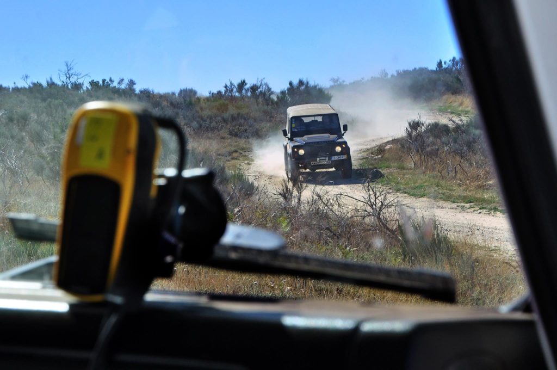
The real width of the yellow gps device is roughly 3 inches.
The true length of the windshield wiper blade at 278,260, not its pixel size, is 15 inches.
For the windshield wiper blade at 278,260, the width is 1 inch.
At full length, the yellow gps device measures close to 7 inches.
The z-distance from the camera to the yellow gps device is 31 inches.
